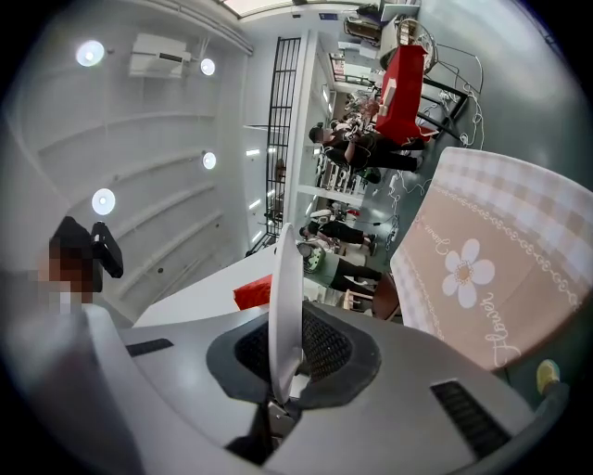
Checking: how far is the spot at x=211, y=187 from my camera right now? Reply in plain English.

Roughly 16.8 feet.

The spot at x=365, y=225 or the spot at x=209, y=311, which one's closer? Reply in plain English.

The spot at x=209, y=311 is closest.

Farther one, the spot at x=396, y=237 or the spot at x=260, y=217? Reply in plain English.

My answer is the spot at x=260, y=217.

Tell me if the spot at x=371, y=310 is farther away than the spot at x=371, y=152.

no

